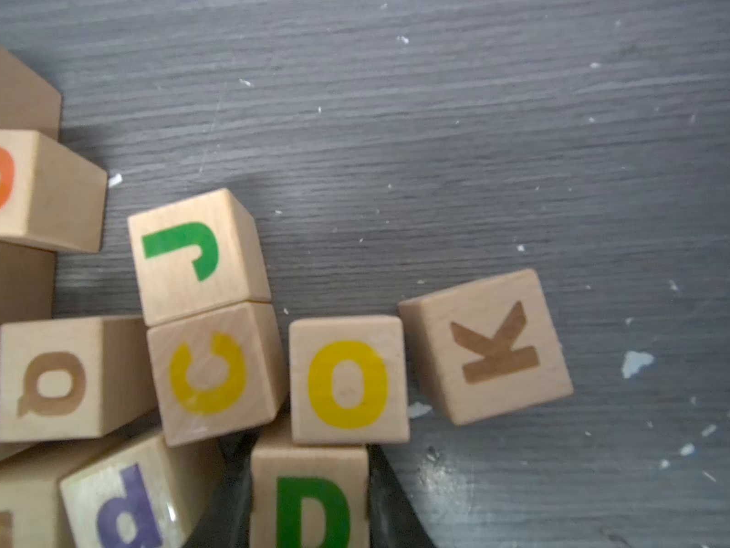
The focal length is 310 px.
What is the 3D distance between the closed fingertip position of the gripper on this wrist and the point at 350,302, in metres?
0.04

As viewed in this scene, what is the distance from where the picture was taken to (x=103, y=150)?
103 millimetres

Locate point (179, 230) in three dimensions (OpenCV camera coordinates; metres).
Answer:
(-0.048, -0.010, 0.074)

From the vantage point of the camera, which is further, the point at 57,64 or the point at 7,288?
the point at 57,64

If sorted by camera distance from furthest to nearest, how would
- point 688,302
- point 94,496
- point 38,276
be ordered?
point 688,302 → point 38,276 → point 94,496

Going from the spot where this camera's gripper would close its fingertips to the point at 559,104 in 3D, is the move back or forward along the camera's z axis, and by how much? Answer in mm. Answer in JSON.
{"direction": "forward", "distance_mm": 21}

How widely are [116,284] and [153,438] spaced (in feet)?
0.19

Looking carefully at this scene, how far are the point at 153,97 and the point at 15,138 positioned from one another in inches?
1.82

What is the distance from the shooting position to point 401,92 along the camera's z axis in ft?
0.37

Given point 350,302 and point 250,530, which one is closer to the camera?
point 250,530

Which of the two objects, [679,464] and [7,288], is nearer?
[7,288]

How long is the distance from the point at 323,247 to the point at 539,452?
92mm

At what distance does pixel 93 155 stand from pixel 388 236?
113 mm

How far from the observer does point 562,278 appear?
0.359ft

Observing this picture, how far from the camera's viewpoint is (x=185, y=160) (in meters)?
0.10

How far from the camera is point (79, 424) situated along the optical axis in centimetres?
6.9

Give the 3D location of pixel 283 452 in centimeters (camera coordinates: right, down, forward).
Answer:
(-2.0, 3.9, 7.0)

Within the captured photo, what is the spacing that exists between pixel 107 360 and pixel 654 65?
0.19 m

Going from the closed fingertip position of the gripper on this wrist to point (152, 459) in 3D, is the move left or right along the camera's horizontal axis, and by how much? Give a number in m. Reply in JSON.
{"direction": "left", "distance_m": 0.041}

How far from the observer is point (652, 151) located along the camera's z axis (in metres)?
0.12

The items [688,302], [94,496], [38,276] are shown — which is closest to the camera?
[94,496]

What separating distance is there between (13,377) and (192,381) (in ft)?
0.16

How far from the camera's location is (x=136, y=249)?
0.240ft

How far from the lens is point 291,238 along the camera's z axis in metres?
0.10

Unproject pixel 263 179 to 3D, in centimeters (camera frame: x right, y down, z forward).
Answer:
(-3.7, -3.2, 10.6)

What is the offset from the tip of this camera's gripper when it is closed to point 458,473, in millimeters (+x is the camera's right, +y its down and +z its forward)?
(41, 8, 7)

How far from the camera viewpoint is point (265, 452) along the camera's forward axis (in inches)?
2.75
